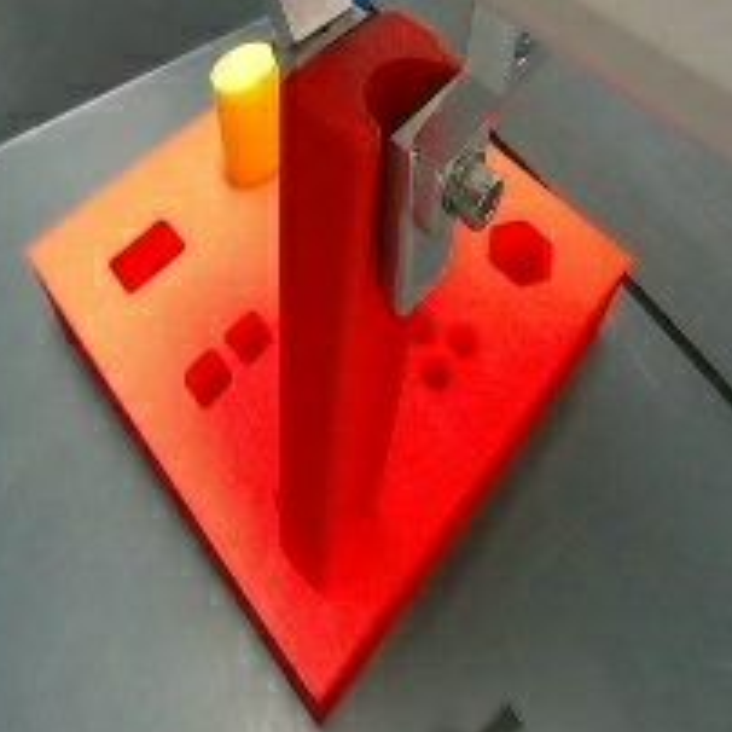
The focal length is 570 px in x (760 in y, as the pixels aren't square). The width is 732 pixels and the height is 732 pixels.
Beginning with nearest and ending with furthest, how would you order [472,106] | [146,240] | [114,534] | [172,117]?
[472,106] → [114,534] → [146,240] → [172,117]

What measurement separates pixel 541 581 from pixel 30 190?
36.9 cm

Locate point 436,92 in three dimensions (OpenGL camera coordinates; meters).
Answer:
(0.015, 0.045, -0.123)

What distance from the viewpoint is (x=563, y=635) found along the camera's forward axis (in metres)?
0.27

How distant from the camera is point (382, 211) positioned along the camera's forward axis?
0.12 meters

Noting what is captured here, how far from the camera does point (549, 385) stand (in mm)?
284

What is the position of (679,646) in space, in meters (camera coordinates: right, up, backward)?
(0.145, -0.097, -0.268)

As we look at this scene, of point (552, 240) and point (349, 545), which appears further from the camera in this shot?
point (552, 240)

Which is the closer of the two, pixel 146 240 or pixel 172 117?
pixel 146 240

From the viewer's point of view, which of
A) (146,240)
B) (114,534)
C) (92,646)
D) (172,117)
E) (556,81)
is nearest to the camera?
(92,646)

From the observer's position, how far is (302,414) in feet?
0.56

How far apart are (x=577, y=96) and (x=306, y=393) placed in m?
0.30

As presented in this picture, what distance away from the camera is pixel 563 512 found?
0.960ft

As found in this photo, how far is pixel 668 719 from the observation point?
0.834ft

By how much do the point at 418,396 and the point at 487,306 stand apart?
5.5cm

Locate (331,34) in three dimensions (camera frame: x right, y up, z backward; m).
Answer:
(-0.008, 0.056, -0.126)

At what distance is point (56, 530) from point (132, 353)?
0.08 meters

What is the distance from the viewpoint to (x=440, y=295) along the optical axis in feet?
0.94

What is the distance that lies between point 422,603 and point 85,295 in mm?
201

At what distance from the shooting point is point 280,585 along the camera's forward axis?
0.728 feet

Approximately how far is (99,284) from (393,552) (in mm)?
177

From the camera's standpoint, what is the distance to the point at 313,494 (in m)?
0.19

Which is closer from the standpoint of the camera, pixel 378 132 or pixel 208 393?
pixel 378 132
